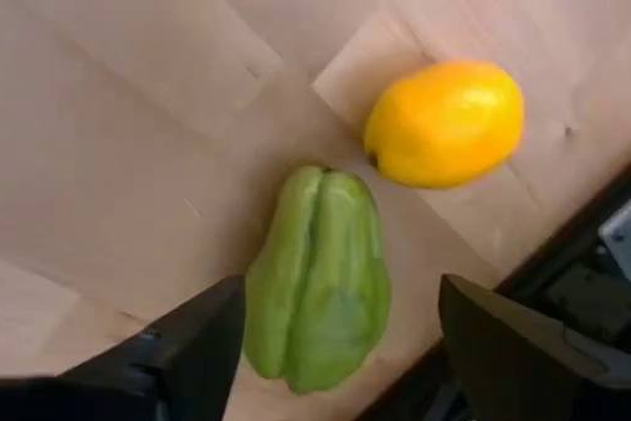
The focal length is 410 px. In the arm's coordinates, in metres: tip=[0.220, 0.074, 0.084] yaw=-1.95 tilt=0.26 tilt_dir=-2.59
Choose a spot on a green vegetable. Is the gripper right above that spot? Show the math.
Green vegetable: pixel (319, 280)
Going straight down, the gripper lands at: (308, 200)
Gap right in the image ≈ 0.001 m
Gap up in the image ≈ -0.027 m
Image right, in the arm's axes = (cos(yaw), sin(yaw)) = (cos(-1.95), sin(-1.95)) = (-0.370, -0.929)
Image up, in the arm's axes = (-sin(yaw), cos(yaw)) = (0.929, -0.370)
Move = gap right × image right + gap up × image up = 0.001 × (-0.370, -0.929) + (-0.027) × (0.929, -0.370) = (-0.025, 0.009) m
Goal = tip + move = (0.220, 0.074) + (-0.025, 0.009) = (0.195, 0.083) m
Distance to move = √((-0.025)² + 0.009²) = 0.027 m
Lined up (within 0.02 m)? 0.027 ≥ 0.02, so no
